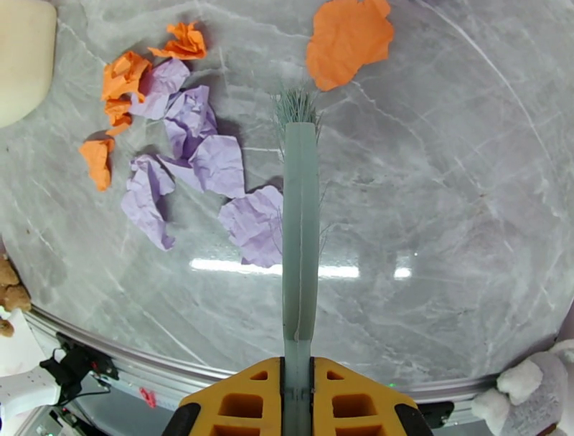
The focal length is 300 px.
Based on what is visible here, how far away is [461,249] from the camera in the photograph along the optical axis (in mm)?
264

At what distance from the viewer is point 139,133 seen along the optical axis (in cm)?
28.2

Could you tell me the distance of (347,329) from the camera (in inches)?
12.48

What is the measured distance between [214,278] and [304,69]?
0.235 m

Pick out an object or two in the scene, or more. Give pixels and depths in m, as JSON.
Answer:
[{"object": "table", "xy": [444, 179], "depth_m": 0.245}, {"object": "brush", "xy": [299, 237], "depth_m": 0.076}]

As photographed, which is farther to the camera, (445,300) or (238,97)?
(445,300)

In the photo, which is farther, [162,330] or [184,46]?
[162,330]

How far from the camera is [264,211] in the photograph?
28.6 cm

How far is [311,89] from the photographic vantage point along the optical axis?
24.1 cm

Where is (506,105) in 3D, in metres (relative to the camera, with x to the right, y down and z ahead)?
(0.196, -0.106, 0.209)

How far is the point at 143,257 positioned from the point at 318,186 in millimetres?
324

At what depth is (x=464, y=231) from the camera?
10.14 inches

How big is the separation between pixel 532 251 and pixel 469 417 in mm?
314

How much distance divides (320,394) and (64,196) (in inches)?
17.22

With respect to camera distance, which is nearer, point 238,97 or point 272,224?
point 238,97

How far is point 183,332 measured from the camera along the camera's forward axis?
368 millimetres

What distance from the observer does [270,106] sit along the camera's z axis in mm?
252

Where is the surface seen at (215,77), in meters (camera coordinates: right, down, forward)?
(-0.073, -0.131, 0.250)
